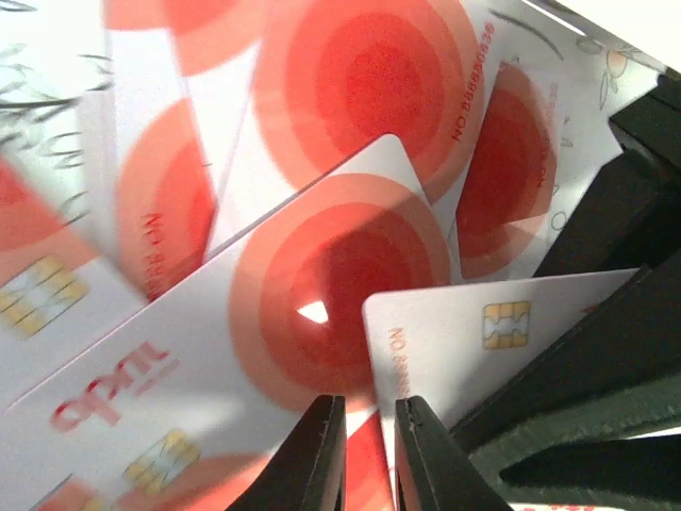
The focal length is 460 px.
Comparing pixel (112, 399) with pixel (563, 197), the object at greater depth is pixel (563, 197).
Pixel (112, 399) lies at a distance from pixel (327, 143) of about 62 millimeters.
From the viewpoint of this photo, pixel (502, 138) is 114 millimeters away.
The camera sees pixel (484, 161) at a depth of 113 millimeters.
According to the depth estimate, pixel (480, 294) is 84 millimeters from the camera.
